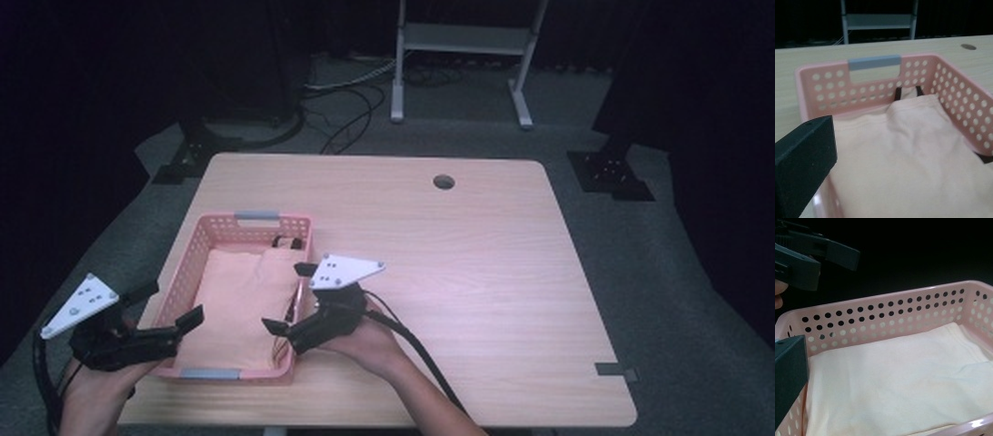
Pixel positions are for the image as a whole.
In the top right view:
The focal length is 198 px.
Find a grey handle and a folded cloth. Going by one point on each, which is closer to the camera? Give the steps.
Grey handle: pixel (874, 63), depth ≈ 28.8 cm
Folded cloth: pixel (911, 154), depth ≈ 25.1 cm
Compare the depths: 25.1 < 28.8
Closer: folded cloth
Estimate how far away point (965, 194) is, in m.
0.212
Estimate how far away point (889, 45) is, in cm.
55.1
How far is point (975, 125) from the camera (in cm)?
27.4
